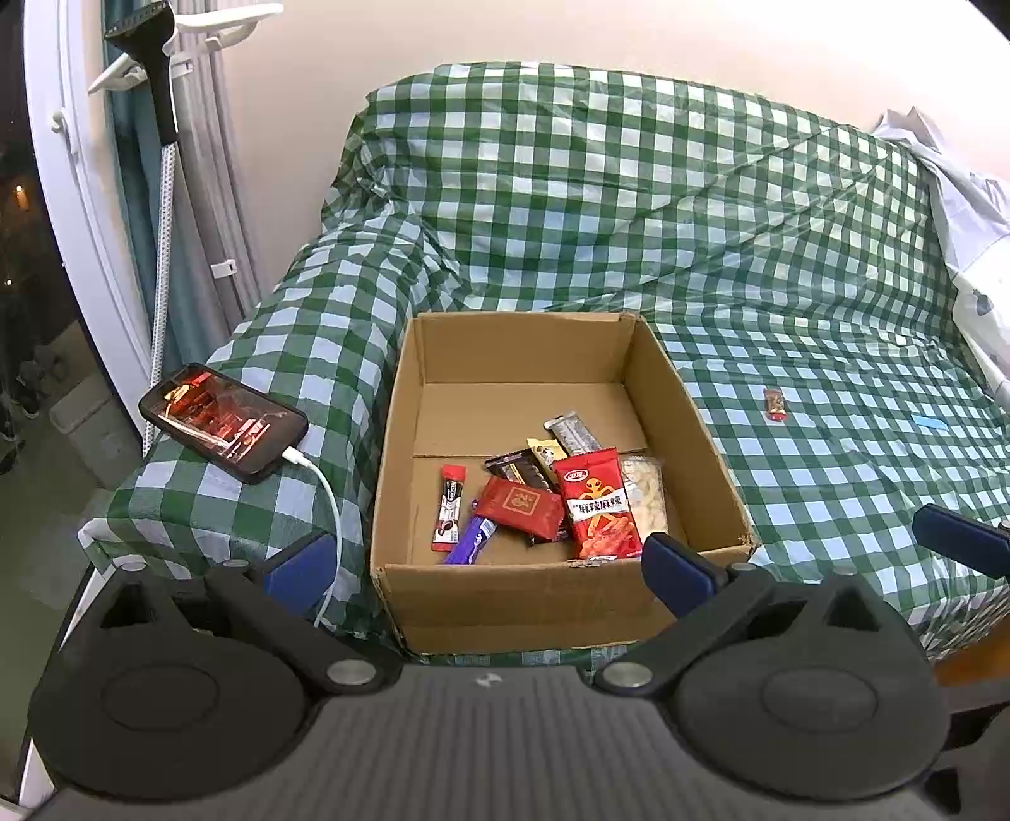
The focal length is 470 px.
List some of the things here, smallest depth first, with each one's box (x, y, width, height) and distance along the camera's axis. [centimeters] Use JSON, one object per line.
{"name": "black smartphone", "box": [140, 364, 168, 119], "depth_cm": 32.6}
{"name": "purple candy wrapper", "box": [443, 515, 54, 50], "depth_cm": 40.1}
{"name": "small red snack packet", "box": [475, 476, 89, 65], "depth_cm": 41.1}
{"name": "red snack bag", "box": [553, 448, 89, 111], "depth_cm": 42.6}
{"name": "clear plastic snack bag", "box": [619, 455, 50, 87], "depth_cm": 43.7}
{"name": "cardboard box", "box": [370, 313, 382, 340], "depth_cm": 59.0}
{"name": "white trash bin", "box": [49, 373, 92, 116], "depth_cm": 92.1}

